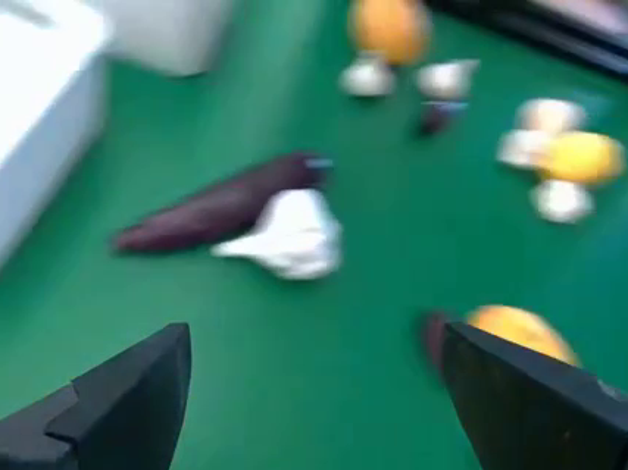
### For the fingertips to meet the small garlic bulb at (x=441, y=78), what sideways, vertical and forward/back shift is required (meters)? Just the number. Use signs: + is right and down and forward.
(0.152, -0.072, 0.396)

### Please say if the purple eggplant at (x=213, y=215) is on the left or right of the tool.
left

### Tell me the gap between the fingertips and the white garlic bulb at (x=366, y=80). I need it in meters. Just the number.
0.379

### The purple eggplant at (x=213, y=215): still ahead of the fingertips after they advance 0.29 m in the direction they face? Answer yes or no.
no

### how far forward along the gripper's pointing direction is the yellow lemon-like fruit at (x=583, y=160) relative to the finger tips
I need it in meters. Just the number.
0.327

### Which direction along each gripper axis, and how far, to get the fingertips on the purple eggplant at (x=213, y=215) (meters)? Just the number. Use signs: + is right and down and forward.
(-0.050, 0.021, 0.224)

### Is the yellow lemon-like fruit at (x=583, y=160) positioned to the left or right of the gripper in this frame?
right

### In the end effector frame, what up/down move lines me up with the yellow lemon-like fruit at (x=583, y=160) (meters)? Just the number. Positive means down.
-0.004

